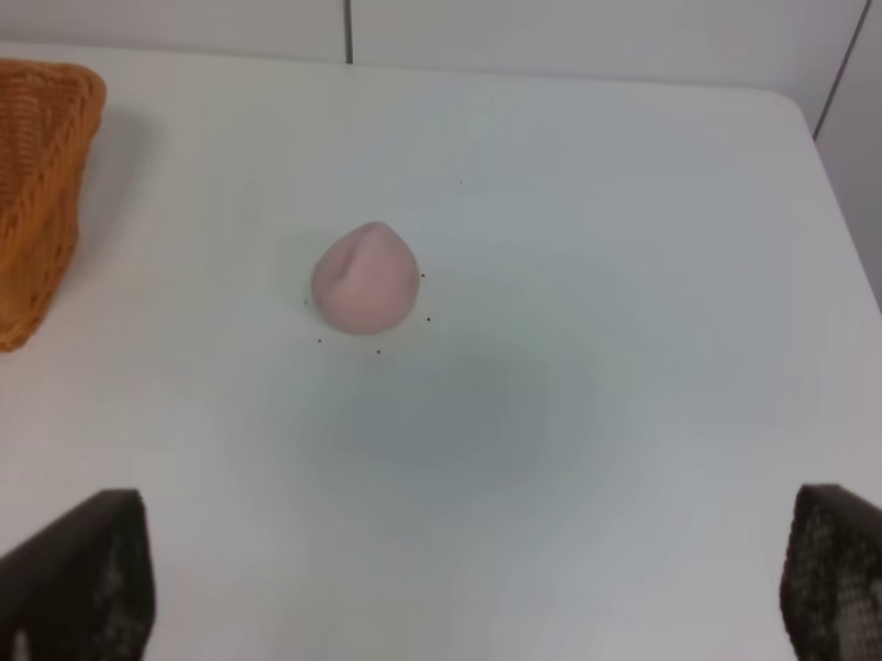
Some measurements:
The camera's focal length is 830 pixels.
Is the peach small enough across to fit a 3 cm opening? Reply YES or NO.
NO.
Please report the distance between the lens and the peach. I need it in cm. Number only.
47.5
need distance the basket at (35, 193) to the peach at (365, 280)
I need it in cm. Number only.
18.4
